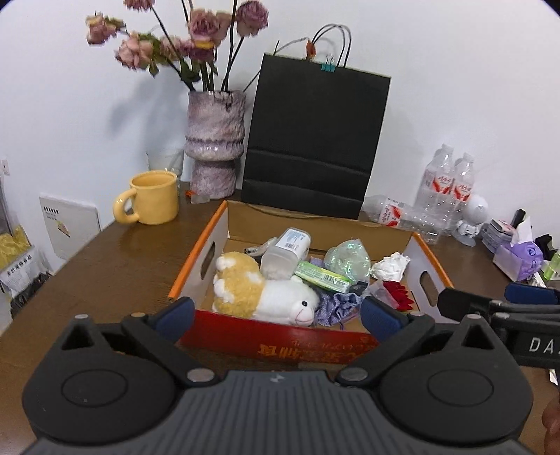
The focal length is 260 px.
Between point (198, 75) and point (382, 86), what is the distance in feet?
1.179

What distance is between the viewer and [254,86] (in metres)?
0.533

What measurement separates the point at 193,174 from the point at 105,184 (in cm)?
41.2

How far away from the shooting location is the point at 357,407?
0.046 m

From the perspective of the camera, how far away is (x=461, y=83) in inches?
17.52

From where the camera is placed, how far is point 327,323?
30.2 centimetres

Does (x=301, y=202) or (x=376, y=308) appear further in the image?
(x=301, y=202)

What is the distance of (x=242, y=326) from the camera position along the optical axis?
0.727 ft

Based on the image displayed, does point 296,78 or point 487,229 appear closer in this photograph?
point 296,78

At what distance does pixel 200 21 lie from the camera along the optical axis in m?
0.299

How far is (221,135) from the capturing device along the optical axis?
0.494m

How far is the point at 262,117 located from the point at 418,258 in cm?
38.1

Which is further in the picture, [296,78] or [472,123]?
[472,123]

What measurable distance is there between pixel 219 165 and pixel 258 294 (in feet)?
1.182

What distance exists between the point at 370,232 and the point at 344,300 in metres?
0.166

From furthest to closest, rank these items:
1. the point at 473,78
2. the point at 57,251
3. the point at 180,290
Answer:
the point at 57,251
the point at 473,78
the point at 180,290

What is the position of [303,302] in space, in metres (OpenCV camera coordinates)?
(0.027, 0.075, 0.280)

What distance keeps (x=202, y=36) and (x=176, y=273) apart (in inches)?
14.88

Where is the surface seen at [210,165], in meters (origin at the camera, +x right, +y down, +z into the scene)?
(-0.146, -0.149, 0.538)

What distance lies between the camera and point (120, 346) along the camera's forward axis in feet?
0.264

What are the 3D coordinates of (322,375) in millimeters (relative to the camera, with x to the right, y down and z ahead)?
(11, 36, 59)

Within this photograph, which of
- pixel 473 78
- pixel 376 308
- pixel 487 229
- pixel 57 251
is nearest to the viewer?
pixel 376 308

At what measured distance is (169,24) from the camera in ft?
1.504
